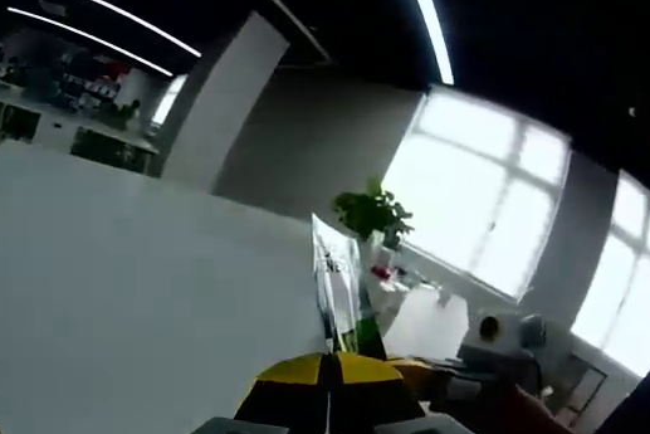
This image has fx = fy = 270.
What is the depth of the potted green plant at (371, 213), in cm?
114.7
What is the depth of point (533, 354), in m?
0.18
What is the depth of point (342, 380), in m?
0.08
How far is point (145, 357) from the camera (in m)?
0.18
